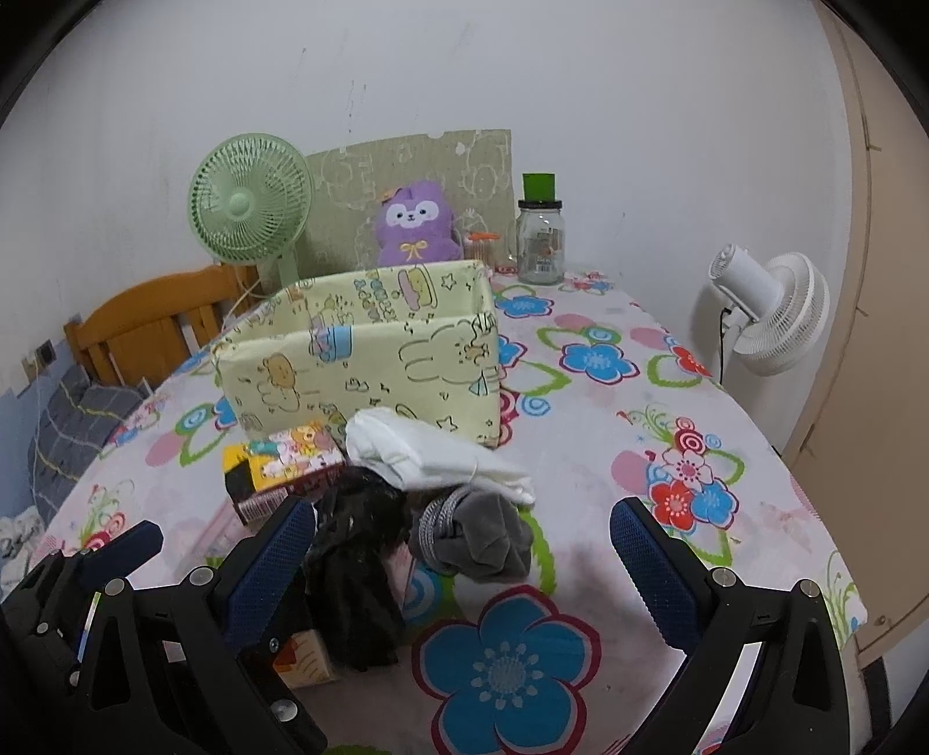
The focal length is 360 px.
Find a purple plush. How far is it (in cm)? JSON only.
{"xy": [414, 221], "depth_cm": 53.8}
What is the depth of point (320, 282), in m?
0.321
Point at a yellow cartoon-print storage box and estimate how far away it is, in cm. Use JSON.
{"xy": [404, 339], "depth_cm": 19.7}
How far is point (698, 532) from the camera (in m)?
0.168
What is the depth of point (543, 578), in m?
0.164
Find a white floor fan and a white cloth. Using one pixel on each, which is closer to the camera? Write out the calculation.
White floor fan: at (759, 315), depth ≈ 51.6 cm
White cloth: at (414, 455), depth ≈ 14.6 cm
Comparison: 14.6 < 51.6
Answer: white cloth
